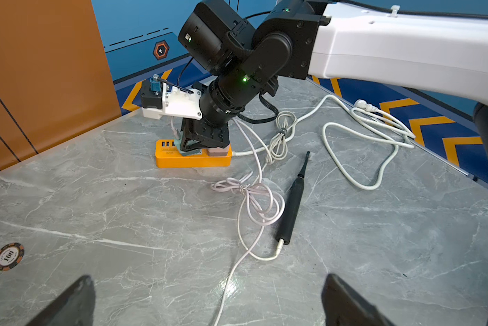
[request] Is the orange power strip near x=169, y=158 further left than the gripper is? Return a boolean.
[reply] true
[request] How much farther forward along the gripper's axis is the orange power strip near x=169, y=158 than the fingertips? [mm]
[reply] 362
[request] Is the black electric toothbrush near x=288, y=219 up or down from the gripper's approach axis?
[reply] down
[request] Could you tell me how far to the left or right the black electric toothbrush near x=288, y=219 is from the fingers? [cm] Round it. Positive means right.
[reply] 14
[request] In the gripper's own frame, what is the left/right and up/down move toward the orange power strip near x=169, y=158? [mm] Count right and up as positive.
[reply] -83, -136
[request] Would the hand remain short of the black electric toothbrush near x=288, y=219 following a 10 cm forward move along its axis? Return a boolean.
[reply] true
